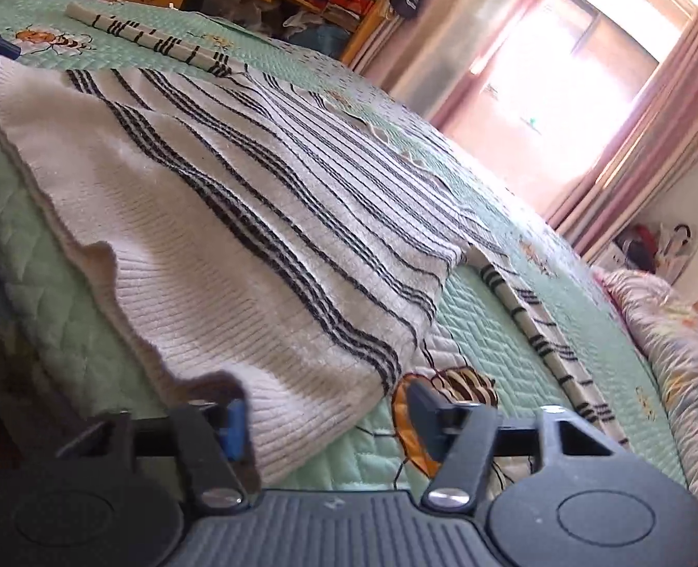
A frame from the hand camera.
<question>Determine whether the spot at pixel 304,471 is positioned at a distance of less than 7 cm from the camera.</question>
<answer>no</answer>
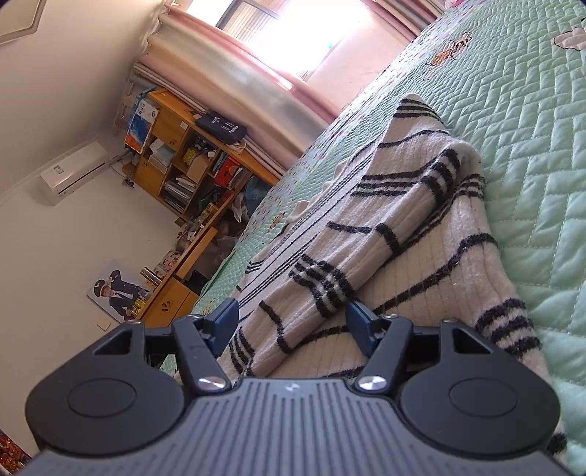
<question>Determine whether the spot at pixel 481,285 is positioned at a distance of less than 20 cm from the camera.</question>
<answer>yes</answer>
